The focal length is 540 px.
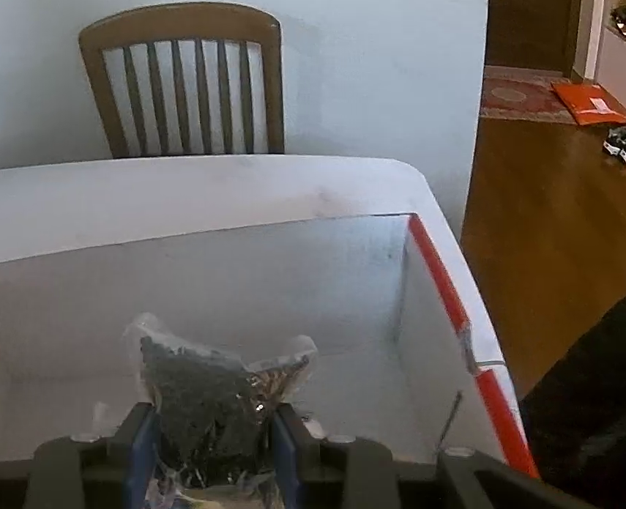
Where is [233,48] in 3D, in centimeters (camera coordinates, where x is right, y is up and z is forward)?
(-15.4, 43.6, 109.0)

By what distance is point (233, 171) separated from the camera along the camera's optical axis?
1.824ft

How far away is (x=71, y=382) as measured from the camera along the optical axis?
13.46 inches

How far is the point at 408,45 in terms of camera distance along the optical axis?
45.08 inches

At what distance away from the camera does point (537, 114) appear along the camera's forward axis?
2389 mm

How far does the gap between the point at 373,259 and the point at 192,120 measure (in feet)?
3.255

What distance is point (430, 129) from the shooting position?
128.1 cm

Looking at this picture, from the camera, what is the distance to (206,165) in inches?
22.23

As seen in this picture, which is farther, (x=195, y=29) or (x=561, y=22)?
(x=561, y=22)

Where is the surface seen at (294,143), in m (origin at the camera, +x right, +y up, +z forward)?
(-0.040, 0.265, 1.298)

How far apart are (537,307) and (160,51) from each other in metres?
1.188

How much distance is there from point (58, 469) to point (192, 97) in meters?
1.203

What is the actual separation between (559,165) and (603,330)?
1.739 metres

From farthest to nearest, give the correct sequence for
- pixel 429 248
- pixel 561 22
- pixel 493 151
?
pixel 561 22 → pixel 493 151 → pixel 429 248

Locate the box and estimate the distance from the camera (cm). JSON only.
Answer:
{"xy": [198, 271], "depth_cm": 31.3}

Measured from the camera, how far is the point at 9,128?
1216 millimetres

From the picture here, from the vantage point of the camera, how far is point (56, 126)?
48.36 inches
